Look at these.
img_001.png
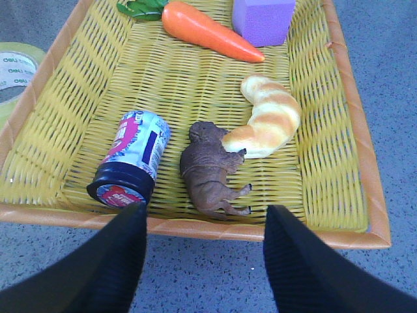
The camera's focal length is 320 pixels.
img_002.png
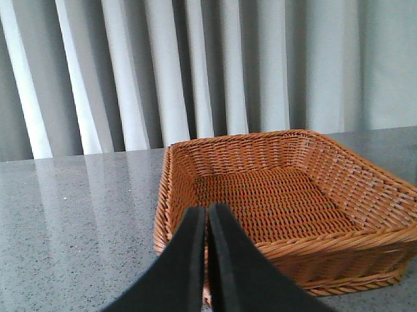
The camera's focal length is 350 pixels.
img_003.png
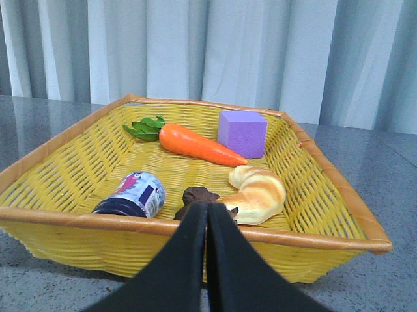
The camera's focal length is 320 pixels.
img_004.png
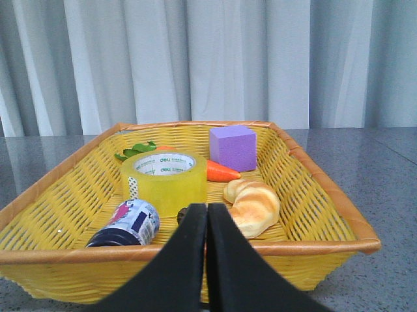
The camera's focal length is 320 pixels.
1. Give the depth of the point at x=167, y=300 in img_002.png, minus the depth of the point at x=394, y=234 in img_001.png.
-0.23 m.
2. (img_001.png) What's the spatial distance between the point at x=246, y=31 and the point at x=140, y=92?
0.16 m.
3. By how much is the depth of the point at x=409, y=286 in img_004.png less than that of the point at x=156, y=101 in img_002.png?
0.52 m.
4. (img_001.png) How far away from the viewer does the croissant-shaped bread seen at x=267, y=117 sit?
0.31 m.
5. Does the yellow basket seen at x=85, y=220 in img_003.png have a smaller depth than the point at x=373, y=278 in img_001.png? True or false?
False.
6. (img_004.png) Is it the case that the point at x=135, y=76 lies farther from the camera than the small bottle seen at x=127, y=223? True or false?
True.
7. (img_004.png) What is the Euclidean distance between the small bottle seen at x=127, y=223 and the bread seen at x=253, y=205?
0.13 m.
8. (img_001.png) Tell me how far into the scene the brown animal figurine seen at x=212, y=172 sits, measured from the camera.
0.28 m.
